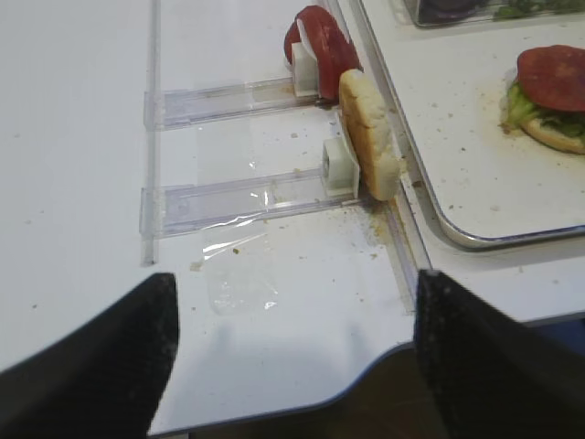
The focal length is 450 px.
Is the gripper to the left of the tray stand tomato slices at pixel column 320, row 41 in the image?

yes

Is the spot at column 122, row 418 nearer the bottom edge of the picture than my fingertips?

yes

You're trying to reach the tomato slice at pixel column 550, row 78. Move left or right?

right

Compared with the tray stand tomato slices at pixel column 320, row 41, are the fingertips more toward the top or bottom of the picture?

bottom

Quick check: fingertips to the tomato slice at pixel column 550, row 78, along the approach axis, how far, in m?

0.237 metres

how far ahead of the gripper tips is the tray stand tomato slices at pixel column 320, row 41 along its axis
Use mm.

251 millimetres

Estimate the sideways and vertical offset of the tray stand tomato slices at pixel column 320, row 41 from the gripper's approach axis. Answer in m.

0.021 metres right and 0.056 metres up

